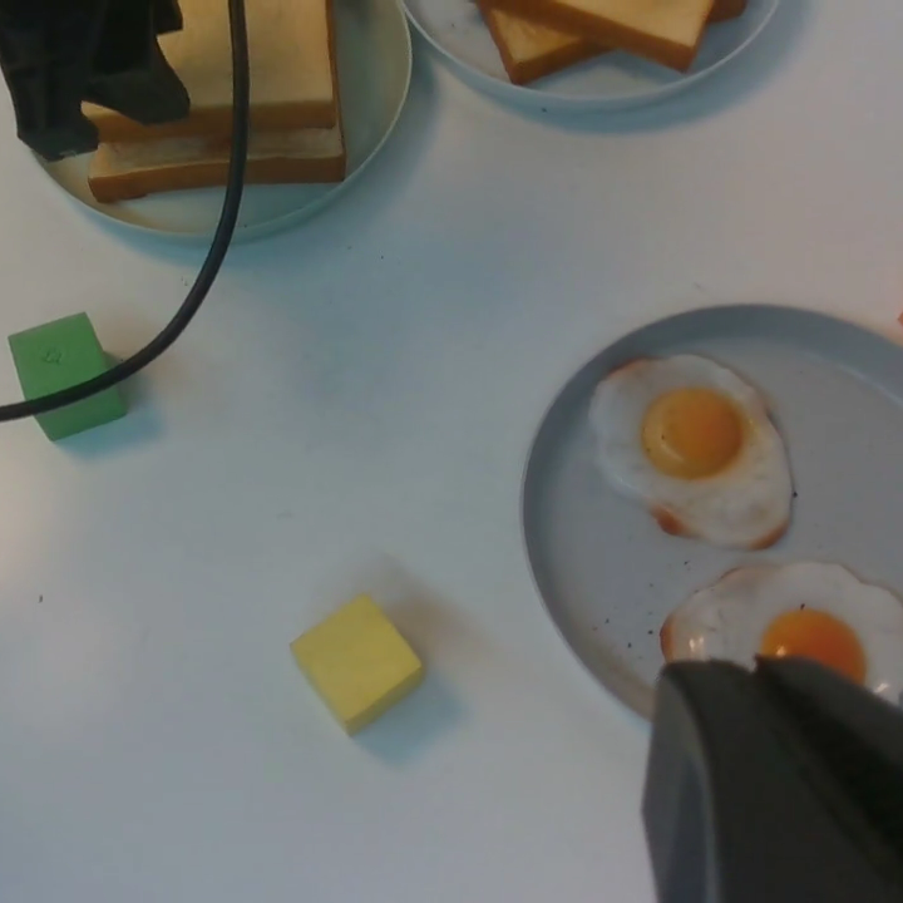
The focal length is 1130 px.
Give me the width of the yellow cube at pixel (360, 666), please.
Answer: 1.4in
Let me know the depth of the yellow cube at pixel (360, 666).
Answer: 16.0in
